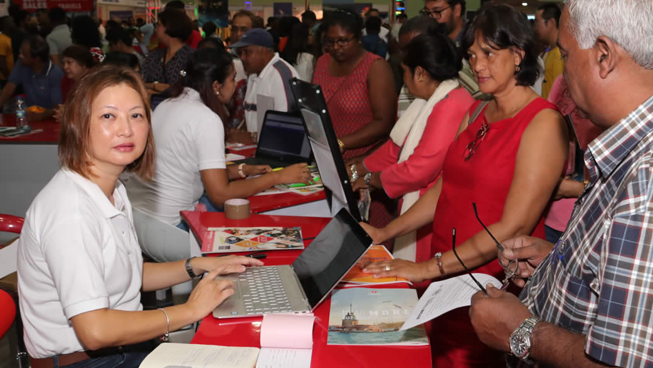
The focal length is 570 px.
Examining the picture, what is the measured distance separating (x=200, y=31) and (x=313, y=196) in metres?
11.3

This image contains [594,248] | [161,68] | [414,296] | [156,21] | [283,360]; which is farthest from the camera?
[156,21]

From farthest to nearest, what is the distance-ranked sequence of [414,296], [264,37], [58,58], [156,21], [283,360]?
[156,21], [58,58], [264,37], [414,296], [283,360]

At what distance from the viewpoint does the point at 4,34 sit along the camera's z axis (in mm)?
8133

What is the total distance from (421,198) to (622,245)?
136cm

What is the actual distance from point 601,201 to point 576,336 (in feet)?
0.79

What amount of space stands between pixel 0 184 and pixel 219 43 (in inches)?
83.9

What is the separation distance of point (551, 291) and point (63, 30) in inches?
311

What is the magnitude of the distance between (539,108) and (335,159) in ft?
2.13

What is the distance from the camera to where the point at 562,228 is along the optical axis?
2703 mm

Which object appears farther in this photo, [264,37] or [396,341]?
[264,37]

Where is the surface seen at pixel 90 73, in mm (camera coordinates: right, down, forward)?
(-659, -308, 1608)

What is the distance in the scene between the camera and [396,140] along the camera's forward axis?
2984 mm

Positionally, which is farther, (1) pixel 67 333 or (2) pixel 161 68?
(2) pixel 161 68

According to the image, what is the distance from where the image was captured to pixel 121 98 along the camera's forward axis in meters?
1.61

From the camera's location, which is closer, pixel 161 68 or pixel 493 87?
pixel 493 87

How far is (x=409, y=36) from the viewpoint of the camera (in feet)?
13.0

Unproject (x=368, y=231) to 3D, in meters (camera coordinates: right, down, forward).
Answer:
(0.15, 0.17, 2.05)

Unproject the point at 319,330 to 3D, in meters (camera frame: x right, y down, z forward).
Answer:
(-0.02, 0.39, 1.52)

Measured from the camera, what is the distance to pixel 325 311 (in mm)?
1627

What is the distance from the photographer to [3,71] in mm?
7831

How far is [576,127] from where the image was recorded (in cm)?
283

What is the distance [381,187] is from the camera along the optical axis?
2755 millimetres
